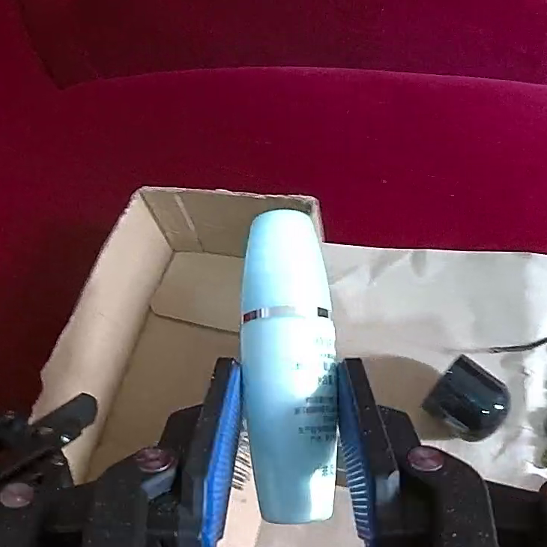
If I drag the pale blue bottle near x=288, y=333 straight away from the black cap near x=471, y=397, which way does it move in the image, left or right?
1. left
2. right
1
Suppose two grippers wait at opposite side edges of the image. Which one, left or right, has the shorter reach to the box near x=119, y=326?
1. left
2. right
1
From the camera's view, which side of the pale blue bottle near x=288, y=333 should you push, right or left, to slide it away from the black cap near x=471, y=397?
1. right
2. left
1
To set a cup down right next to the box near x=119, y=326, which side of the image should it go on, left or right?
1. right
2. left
2
